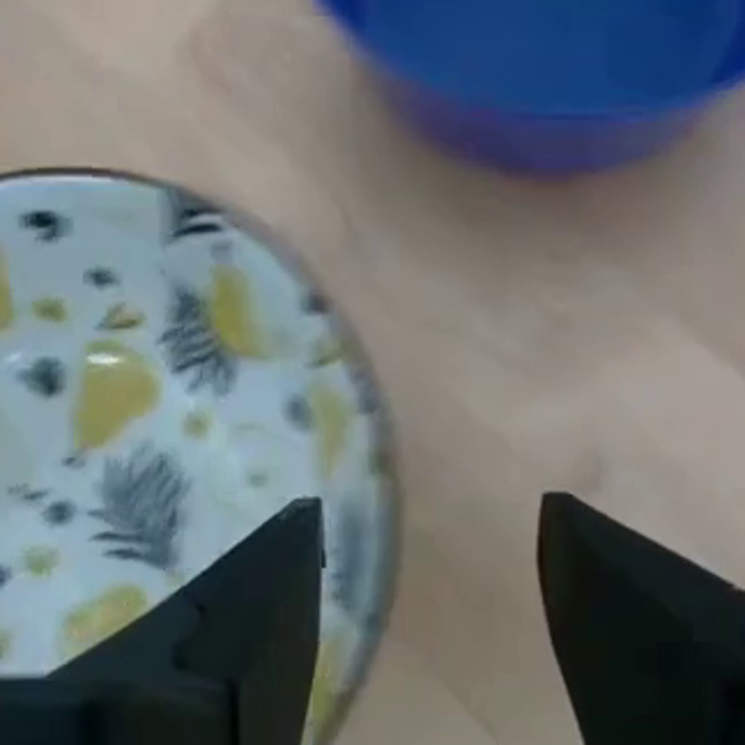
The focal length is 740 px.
Q1. How far forward is the blue bowl located at (550,72), measured from the fingertips along where the gripper points?
A1. Approximately 0.107 metres.

Q2. the move, not forward, that aims the claw at the blue bowl located at (550,72)?
A2. 0.039 metres right, then 0.067 metres up.

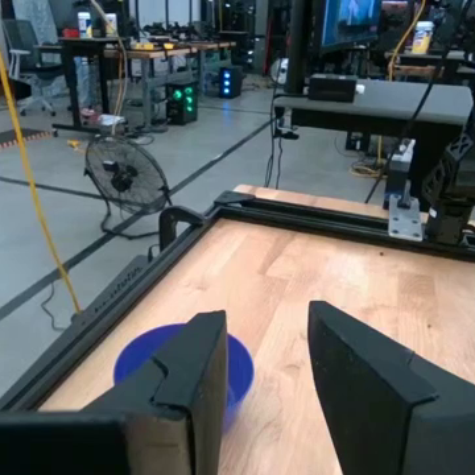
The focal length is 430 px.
Q3. How far forward is the blue bowl located at (239,387), measured from the fingertips along where the gripper points?
A3. Approximately 0.217 metres.

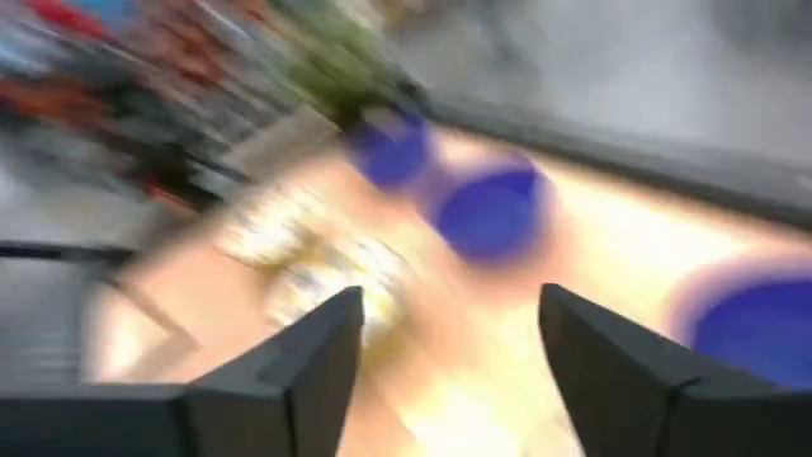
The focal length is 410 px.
Q4. How far forward is the blue bowl located at (754,328), measured from the fingertips along where the gripper points?
A4. Approximately 0.117 metres.

